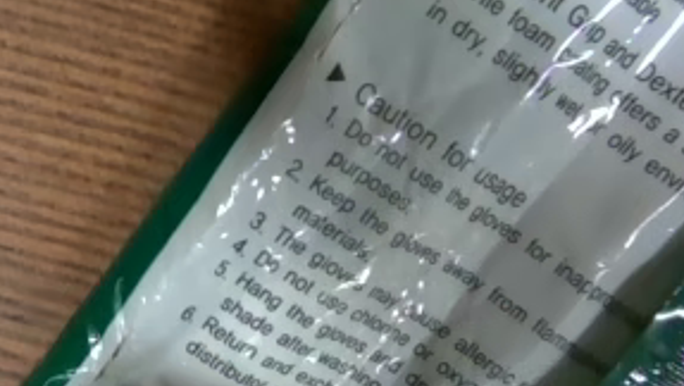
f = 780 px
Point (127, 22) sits ninety millimetres from the camera.
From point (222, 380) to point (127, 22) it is forty-seven millimetres.
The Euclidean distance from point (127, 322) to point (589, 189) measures sixty-one millimetres.
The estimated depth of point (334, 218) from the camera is ninety-nine millimetres.
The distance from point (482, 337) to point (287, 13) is forty-nine millimetres.
